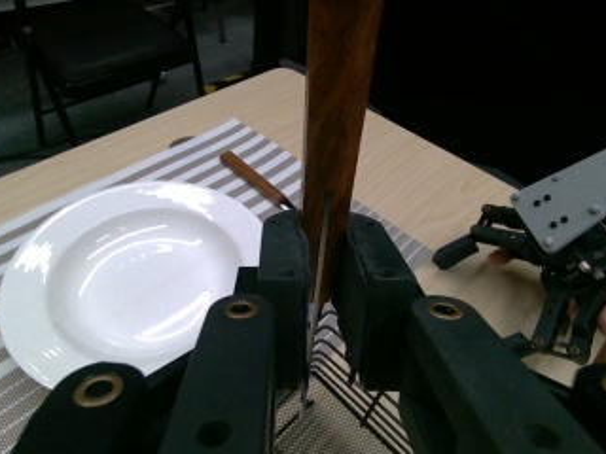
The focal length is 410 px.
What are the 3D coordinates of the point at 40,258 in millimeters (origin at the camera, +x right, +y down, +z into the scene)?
(-210, 25, 319)

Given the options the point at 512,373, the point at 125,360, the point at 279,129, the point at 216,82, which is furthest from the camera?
the point at 216,82

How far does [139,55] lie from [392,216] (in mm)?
944

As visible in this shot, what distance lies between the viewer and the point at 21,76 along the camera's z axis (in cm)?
171.7

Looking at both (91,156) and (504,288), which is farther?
(91,156)

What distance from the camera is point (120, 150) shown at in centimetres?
46.9

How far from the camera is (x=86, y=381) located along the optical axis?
58 mm

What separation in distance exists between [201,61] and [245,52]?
0.241 meters

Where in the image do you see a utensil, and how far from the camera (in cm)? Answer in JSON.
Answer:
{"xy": [339, 104], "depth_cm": 7.4}

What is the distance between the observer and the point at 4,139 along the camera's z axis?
142.6 centimetres

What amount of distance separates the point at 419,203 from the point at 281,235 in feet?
1.281

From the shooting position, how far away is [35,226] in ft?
1.240

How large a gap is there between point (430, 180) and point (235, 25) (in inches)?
83.23

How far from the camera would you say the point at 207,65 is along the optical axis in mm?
1906

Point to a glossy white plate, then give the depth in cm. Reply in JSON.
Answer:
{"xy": [120, 275], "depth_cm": 34.2}

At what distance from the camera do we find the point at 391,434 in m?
0.288

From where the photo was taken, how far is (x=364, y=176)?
481 millimetres

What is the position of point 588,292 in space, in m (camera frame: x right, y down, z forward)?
(0.202, 0.046, 0.299)

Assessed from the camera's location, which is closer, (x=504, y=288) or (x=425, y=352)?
(x=425, y=352)
